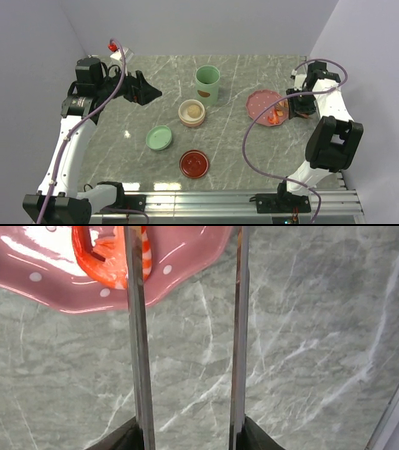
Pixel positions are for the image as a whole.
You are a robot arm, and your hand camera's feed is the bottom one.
gripper tip distance to the pink plate at [52, 294] - 0.131 meters.
Euclidean distance to the food at [99, 251] from fingertips - 0.121 meters.
